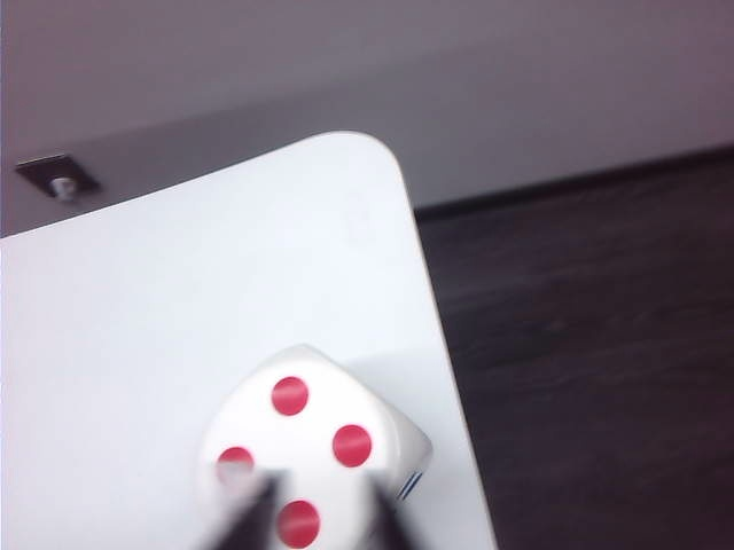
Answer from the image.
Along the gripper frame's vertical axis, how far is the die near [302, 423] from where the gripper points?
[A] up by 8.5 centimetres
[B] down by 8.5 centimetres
[B] down by 8.5 centimetres
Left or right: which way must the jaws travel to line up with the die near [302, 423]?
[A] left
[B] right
[A] left
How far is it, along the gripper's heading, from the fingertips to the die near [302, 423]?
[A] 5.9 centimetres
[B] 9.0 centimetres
[B] 9.0 centimetres
